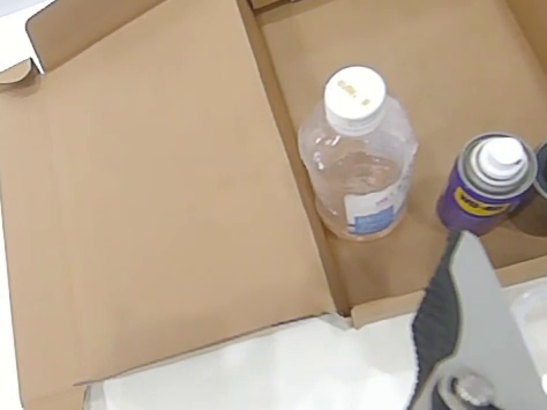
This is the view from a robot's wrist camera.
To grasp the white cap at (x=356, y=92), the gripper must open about 3.0 cm.
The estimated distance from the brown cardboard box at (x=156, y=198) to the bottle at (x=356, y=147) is 19.3 cm.
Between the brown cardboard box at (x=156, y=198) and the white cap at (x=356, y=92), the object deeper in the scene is the brown cardboard box.
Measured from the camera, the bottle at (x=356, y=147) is 29.7 cm away.
